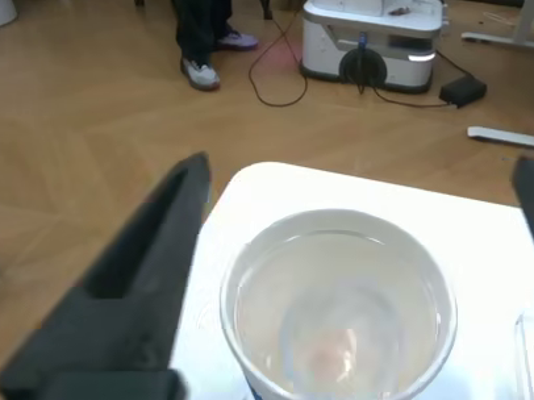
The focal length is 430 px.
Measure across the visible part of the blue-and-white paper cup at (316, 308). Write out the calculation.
Real span: about 7.2 cm
Edge pixels: (222, 308), (455, 308)
Apparent span = 455 - 222 = 233 px
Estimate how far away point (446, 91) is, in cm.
176.4
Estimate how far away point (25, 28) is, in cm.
208.5
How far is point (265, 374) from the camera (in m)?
0.120
